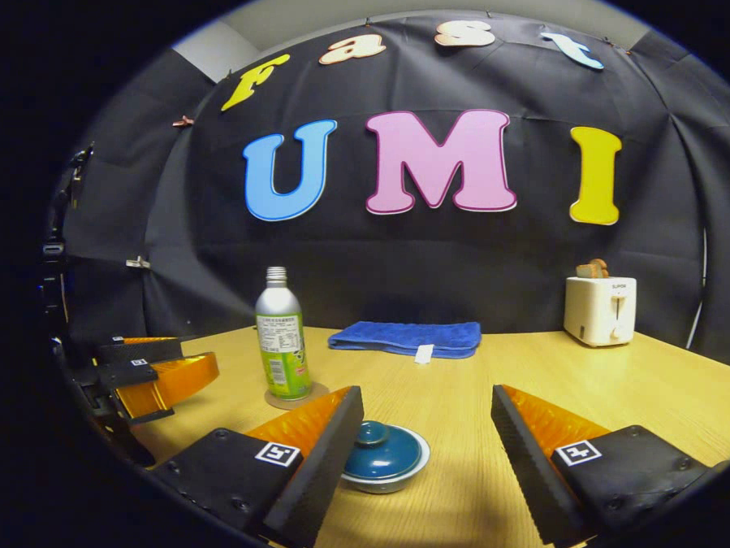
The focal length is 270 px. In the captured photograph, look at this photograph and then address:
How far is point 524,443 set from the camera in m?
0.065

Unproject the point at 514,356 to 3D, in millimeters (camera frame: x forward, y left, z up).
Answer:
(458, -306, -202)

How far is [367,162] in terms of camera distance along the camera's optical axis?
645mm

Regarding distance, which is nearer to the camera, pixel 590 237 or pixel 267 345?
pixel 267 345

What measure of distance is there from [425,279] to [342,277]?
23.8 cm

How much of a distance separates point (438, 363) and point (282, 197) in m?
0.651

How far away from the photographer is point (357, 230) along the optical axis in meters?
0.703

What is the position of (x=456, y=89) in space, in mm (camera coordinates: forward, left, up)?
(522, -211, 592)

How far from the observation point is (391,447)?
0.148 meters

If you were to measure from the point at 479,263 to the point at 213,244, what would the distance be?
2.914 ft

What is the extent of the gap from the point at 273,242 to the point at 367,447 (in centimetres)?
73.8

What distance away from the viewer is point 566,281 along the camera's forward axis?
55.7 centimetres

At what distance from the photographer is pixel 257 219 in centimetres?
76.9

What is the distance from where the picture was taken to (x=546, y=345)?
1.586 ft

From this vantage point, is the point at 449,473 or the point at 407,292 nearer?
the point at 449,473

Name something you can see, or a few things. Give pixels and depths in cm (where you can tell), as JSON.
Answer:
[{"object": "bench", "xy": [637, 393]}, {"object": "lidded teacup", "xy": [383, 456], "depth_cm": 13.9}]

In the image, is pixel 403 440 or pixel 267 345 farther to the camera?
pixel 267 345

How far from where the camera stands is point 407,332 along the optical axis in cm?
66.0
